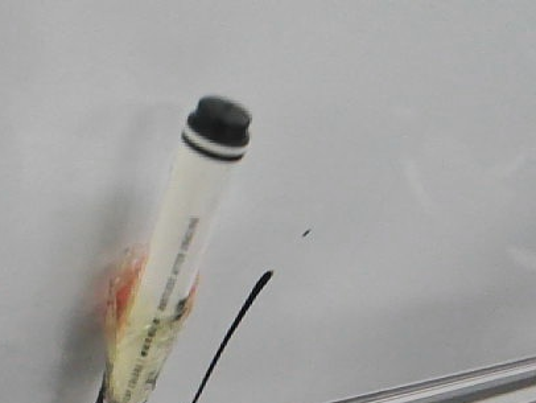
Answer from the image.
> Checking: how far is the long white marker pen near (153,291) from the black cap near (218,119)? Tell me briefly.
It's about 4.9 centimetres.
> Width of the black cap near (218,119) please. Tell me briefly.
The black cap near (218,119): about 1.3 centimetres.
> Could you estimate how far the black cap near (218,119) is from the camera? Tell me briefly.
I'd estimate 14.7 centimetres.
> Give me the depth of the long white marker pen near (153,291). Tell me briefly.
I'd estimate 17.3 centimetres.
